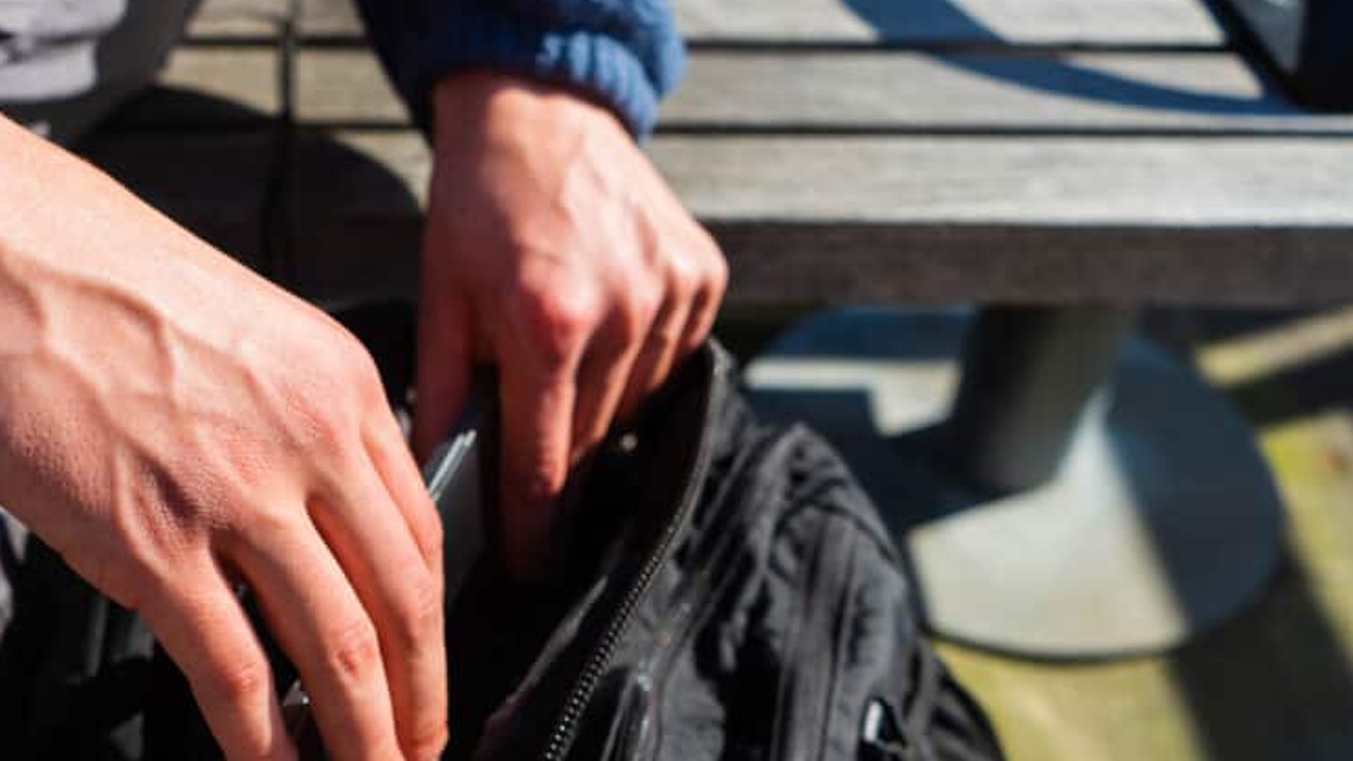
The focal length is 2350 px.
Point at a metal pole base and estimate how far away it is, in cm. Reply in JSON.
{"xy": [1062, 536], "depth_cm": 134.6}
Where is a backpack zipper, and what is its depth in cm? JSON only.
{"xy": [604, 648], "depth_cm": 77.7}
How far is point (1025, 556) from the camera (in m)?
1.329
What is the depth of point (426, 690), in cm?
75.4
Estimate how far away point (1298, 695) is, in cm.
126.5
